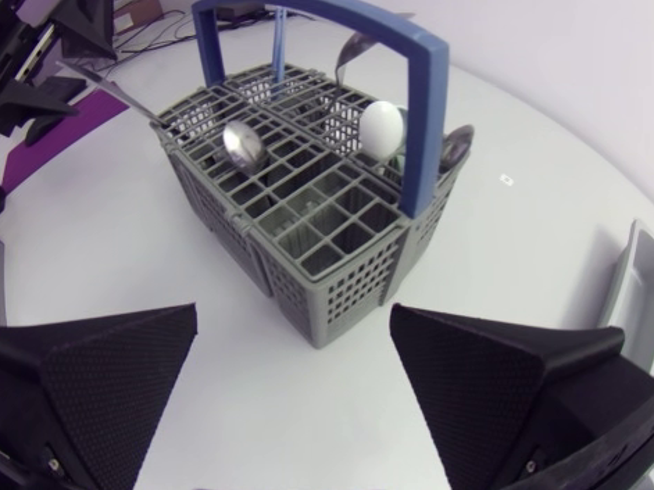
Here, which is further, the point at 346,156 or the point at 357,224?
the point at 346,156

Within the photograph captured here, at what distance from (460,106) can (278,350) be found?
45.0cm

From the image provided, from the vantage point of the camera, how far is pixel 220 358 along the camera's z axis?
0.235 meters

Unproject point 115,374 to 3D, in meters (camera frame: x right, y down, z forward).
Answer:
(-0.043, 0.028, 0.051)

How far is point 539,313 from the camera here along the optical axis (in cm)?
25.0

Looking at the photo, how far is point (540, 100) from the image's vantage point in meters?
0.456

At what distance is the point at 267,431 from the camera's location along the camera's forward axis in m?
0.203

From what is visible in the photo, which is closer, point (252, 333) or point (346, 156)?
point (346, 156)

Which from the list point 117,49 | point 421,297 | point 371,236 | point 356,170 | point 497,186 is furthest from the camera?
point 117,49

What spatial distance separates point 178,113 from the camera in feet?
0.760

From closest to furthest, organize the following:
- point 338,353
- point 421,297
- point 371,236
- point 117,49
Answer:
1. point 371,236
2. point 338,353
3. point 421,297
4. point 117,49

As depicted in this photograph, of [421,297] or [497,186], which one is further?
[497,186]

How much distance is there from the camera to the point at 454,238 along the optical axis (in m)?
0.301

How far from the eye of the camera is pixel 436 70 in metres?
0.100

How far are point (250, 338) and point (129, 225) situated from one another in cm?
20.5

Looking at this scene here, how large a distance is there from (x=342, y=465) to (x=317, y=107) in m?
0.270

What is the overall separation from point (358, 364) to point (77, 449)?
218 millimetres

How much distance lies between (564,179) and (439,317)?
43.0 cm

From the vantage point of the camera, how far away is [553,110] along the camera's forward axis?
0.447m

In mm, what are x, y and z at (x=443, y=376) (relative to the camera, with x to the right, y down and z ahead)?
(30, 34, 73)

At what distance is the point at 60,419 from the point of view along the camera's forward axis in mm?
32

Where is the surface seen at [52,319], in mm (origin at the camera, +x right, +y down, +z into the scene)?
(-297, 88, 241)

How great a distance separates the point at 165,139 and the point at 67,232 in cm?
24.6
